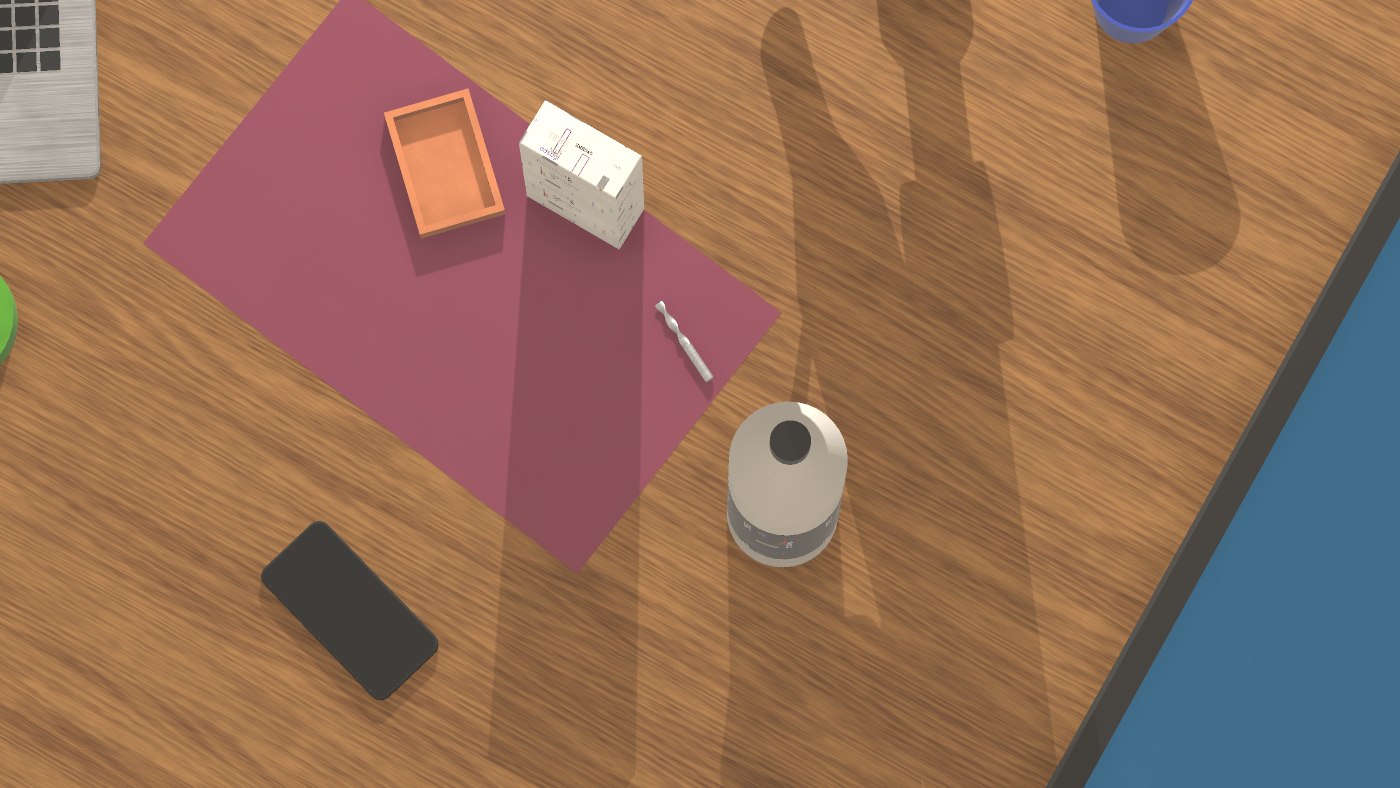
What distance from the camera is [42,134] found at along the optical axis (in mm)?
3739

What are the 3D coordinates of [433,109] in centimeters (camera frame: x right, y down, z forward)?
(-21.3, -22.8, 375.2)

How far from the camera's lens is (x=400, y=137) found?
374.8cm

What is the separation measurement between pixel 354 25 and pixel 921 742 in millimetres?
734

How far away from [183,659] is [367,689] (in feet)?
0.483

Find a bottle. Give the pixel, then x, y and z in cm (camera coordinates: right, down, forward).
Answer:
(785,483), at (6.3, 6.5, 342.5)

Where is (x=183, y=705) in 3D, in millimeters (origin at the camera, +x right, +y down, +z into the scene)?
(-404, 244, 3664)

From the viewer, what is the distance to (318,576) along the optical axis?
3675 millimetres

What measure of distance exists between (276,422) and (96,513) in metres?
0.158

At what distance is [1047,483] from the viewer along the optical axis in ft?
12.134

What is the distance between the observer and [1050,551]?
368.8cm

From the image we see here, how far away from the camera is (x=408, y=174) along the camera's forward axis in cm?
373.0

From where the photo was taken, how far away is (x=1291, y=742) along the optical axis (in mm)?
4431

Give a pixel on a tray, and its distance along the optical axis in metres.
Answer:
[444,163], 3.744 metres

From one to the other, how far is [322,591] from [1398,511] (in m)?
1.253

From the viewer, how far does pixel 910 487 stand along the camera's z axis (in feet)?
12.132
